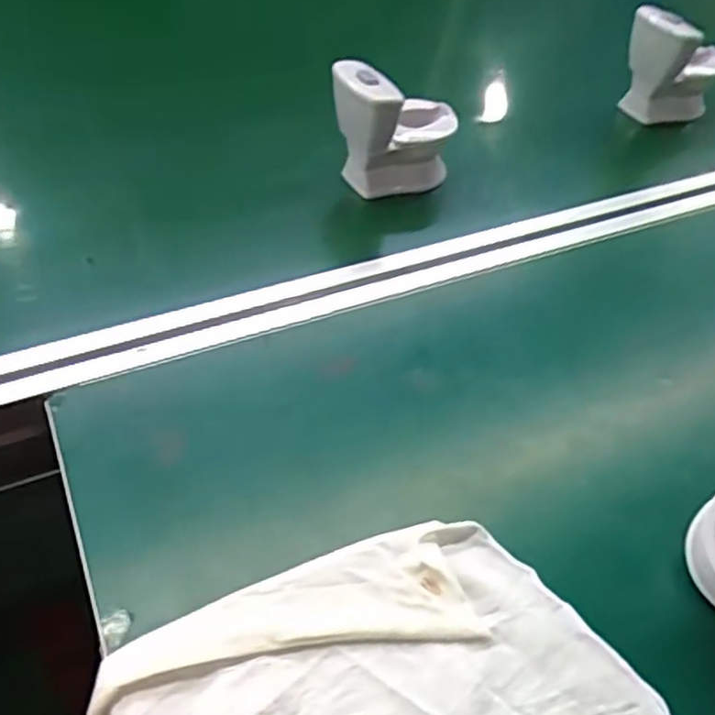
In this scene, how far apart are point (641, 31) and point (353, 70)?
1.031 feet

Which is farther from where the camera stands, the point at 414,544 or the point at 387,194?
the point at 387,194

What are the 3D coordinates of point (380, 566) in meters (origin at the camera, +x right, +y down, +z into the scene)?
(0.012, 0.105, 0.351)

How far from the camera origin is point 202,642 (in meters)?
0.320

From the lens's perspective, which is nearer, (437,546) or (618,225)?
(437,546)

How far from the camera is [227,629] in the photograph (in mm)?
324

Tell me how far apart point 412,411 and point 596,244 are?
8.08 inches

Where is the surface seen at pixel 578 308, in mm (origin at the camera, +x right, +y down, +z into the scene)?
(191, -42, 601)

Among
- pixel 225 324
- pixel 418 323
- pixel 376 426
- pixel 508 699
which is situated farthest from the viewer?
pixel 376 426

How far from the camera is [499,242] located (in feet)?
1.743

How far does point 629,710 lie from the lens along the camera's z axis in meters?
0.316

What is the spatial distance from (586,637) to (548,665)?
0.085 feet

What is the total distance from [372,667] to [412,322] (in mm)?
266

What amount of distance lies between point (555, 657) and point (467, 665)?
43 millimetres

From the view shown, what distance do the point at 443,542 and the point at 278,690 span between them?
10.9 cm

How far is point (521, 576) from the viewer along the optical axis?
358mm

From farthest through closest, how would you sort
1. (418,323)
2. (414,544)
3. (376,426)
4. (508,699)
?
1. (376,426)
2. (418,323)
3. (414,544)
4. (508,699)

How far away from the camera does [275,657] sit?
322 millimetres

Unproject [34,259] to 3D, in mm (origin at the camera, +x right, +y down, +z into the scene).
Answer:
(-455, -138, 988)

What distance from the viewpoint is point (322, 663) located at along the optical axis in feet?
1.062

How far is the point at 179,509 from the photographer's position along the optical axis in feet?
1.800

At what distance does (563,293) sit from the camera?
0.579m

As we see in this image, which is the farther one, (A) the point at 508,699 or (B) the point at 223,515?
(B) the point at 223,515
